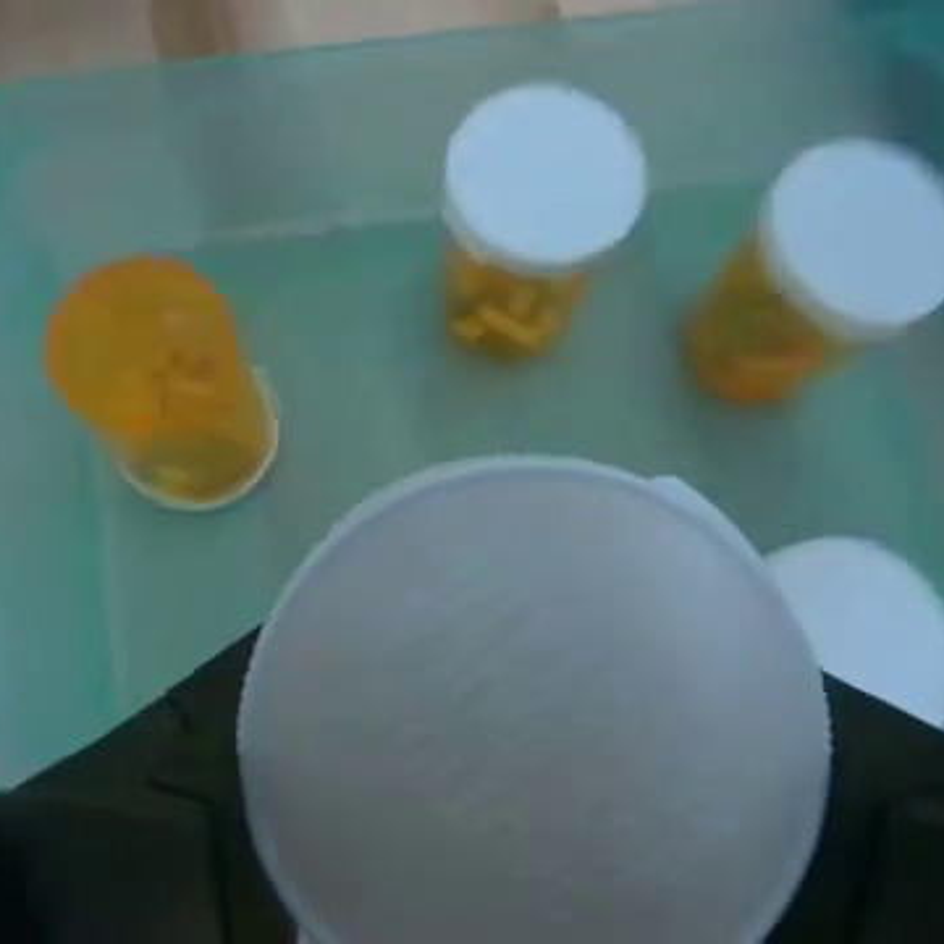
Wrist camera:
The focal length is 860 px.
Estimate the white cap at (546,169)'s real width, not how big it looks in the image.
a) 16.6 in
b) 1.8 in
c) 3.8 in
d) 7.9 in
b) 1.8 in
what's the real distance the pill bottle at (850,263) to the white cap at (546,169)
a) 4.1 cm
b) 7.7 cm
b) 7.7 cm
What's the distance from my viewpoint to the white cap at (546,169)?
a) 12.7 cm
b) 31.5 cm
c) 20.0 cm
c) 20.0 cm
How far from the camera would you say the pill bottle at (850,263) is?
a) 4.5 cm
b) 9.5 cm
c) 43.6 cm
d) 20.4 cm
d) 20.4 cm
